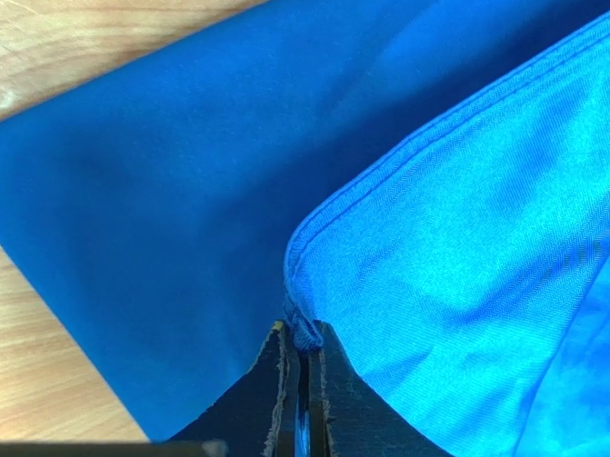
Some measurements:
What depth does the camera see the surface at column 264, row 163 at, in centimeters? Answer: 15.9 cm
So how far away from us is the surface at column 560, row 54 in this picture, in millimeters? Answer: 175 mm
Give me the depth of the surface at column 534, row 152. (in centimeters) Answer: 18.3 cm
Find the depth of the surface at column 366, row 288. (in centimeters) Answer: 18.2 cm
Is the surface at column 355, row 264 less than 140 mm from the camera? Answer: no
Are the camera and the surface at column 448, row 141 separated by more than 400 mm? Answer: no
